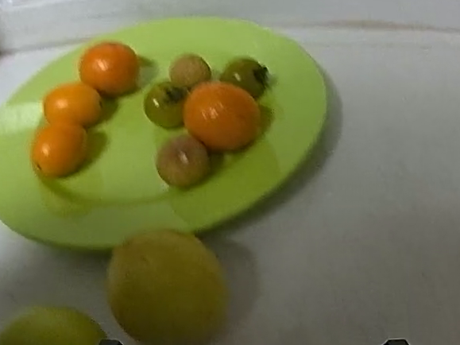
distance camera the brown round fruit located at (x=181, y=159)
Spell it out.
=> Twenty-five centimetres
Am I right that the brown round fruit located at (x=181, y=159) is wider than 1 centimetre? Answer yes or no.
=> Yes
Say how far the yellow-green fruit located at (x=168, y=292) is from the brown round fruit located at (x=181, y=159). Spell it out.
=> Nine centimetres
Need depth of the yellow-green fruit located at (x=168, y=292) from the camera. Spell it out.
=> Eighteen centimetres
